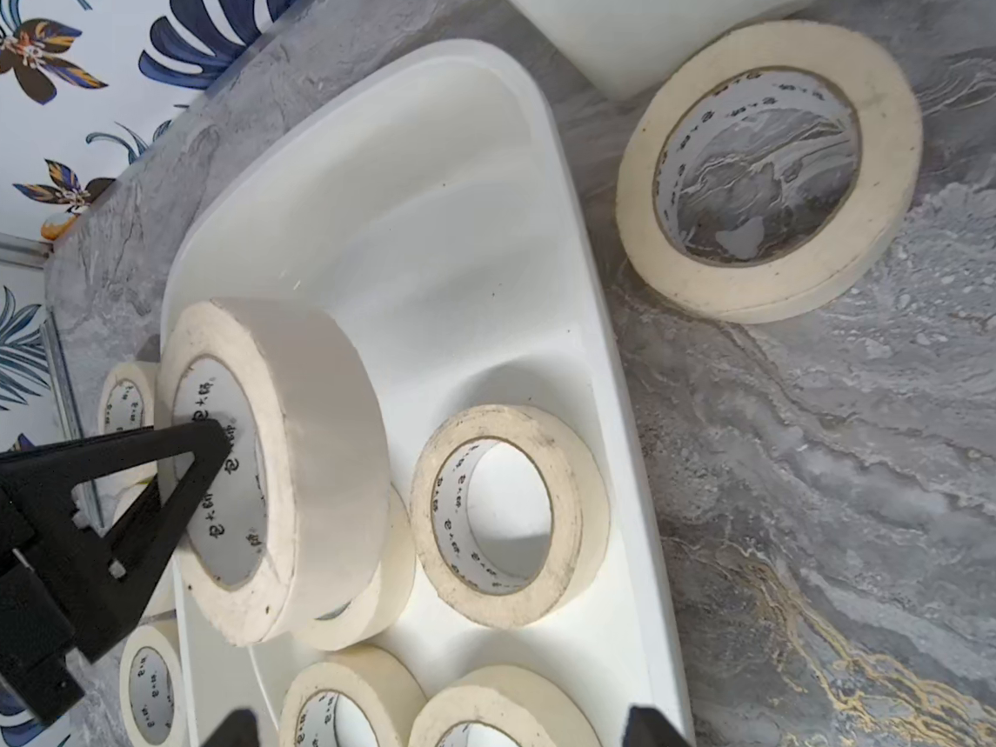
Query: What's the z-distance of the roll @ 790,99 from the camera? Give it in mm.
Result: roughly 267 mm
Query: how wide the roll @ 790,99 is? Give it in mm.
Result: roughly 118 mm
